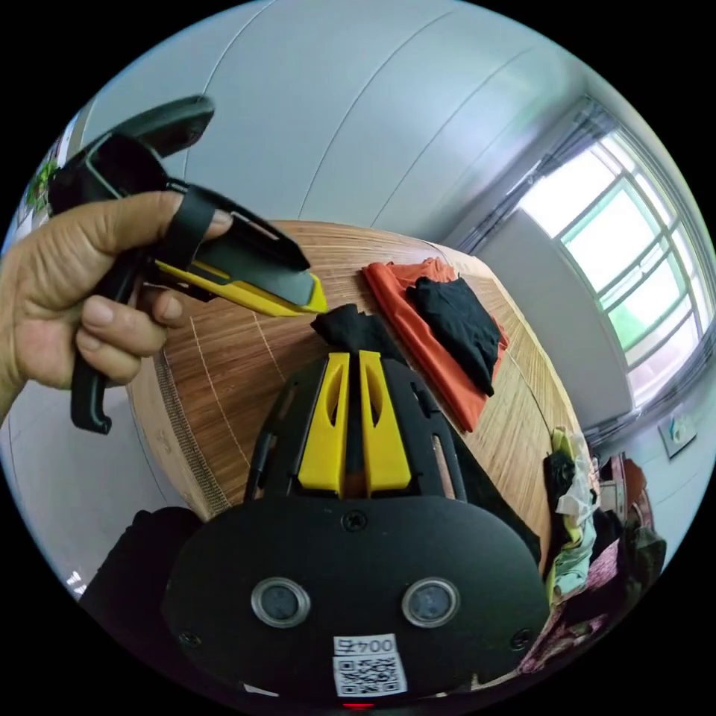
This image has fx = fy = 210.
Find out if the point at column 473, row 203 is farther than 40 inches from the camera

Yep

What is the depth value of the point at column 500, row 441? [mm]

360 millimetres

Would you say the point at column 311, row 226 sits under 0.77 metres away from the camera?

Yep

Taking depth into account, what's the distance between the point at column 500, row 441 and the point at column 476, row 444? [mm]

103 millimetres

